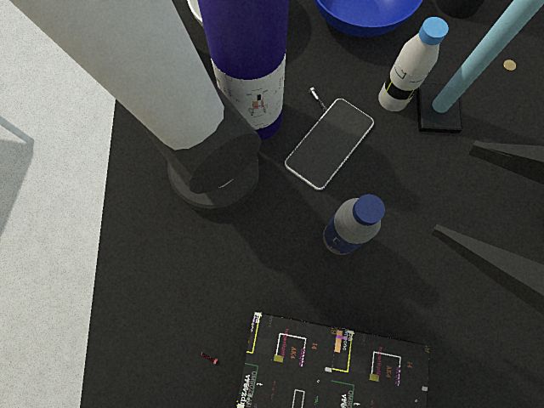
Is it the case that the phone at pixel (329, 144) lies farther from the camera than the bottle at pixel (413, 65)?

Yep

Determine whether the spot at (434, 77) is located at a distance greater than 40 inches from the camera.

Nope

Give the depth of the spot at (76, 32) relative to the camera. In inches, please.

7.2 inches

camera to the spot at (511, 257) distance pls
In inches, please.

9.7 inches

Tell me the distance between the camera and the spot at (220, 3). In inches, please.

12.1 inches

In three-dimensional space, how far apart are the phone at pixel (329, 144) and the spot at (220, 3) (inches)?

10.8 inches

Checking: how far is the spot at (252, 97) from my camera right now (inches)?

16.7 inches

